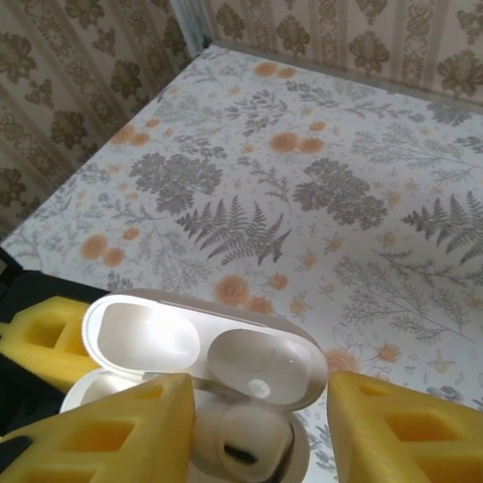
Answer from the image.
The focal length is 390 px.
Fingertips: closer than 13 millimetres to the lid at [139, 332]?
No

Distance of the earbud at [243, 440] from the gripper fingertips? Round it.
Around 1 centimetre

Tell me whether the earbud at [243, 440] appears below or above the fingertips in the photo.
Below

